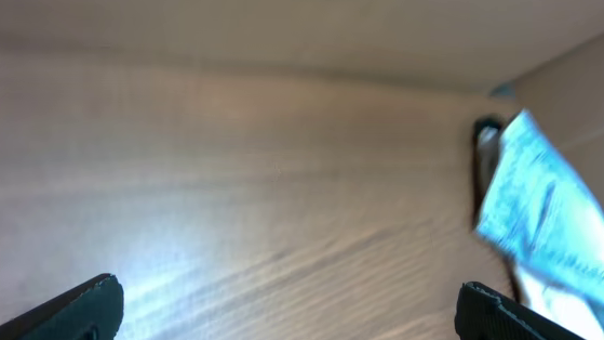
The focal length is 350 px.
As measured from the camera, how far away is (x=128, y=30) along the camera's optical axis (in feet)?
1.200

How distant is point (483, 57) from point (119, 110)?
634mm

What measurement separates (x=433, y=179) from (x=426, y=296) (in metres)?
0.204

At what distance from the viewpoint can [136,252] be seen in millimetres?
319

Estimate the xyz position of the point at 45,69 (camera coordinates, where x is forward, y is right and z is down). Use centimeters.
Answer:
(34.7, -26.1, -10.2)

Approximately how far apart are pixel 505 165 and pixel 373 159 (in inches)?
9.68

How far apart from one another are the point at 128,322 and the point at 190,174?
0.502 ft

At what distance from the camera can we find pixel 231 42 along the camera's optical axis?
43.2 centimetres

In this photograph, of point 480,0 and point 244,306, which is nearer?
point 244,306

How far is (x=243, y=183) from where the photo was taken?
0.407 meters

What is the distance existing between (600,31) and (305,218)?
72.8cm

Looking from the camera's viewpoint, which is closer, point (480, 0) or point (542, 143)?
point (480, 0)

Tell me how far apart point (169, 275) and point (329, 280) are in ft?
0.590

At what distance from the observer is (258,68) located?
1.633ft

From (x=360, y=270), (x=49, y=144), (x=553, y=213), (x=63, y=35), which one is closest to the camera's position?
(x=49, y=144)

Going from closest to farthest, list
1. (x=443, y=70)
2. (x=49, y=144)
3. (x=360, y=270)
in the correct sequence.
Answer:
1. (x=49, y=144)
2. (x=360, y=270)
3. (x=443, y=70)

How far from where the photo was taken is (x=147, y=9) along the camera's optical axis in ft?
1.136

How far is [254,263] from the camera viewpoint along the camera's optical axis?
372 millimetres

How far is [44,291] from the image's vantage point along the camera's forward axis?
27.2 cm

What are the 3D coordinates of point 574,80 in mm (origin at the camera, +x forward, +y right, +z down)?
(785, 602, -197)

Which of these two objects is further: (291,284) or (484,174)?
(484,174)

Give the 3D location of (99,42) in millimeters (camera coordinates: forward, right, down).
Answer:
(373, -220, -138)

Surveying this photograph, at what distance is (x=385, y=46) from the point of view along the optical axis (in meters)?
0.533
